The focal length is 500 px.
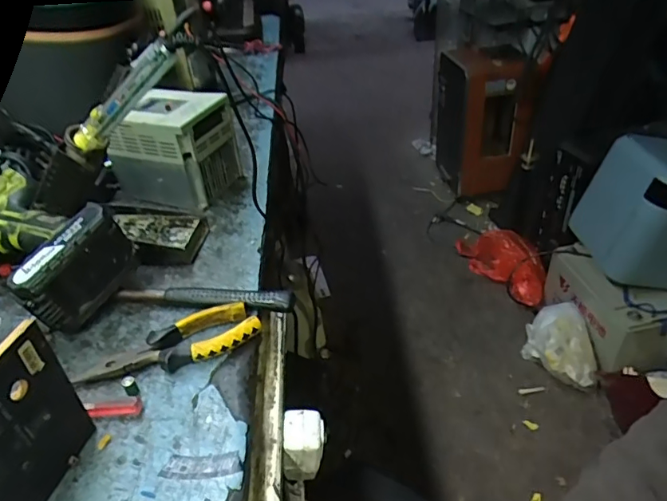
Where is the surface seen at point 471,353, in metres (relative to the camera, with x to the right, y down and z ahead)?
(0.398, 0.297, 1.443)

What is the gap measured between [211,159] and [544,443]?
3.513 feet

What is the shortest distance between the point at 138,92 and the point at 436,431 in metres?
1.09

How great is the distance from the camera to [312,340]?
137.3cm

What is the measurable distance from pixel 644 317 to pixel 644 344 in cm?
8.4

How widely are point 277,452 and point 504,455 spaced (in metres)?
0.98

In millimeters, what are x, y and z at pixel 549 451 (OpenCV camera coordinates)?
(522, 487, 1206)

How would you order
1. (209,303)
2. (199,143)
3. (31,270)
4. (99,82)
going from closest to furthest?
(31,270) < (209,303) < (199,143) < (99,82)

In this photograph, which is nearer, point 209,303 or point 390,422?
point 209,303

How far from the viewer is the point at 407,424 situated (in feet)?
4.22

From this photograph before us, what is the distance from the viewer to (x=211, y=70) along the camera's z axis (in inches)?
38.24

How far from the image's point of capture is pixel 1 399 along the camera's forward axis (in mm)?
299

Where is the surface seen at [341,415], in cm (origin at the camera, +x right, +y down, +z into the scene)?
(2.0, 43.0, 130.3)

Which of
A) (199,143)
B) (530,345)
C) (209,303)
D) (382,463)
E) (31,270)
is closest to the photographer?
(31,270)

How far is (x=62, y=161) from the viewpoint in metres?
0.50

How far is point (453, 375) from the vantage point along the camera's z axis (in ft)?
4.52

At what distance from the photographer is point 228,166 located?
67.0 centimetres

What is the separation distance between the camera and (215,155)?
0.64 metres

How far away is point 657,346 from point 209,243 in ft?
3.99

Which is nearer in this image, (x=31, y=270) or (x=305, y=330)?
(x=31, y=270)

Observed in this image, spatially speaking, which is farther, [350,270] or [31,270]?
[350,270]

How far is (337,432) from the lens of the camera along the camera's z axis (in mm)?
1280

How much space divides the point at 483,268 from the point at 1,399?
1.59 meters
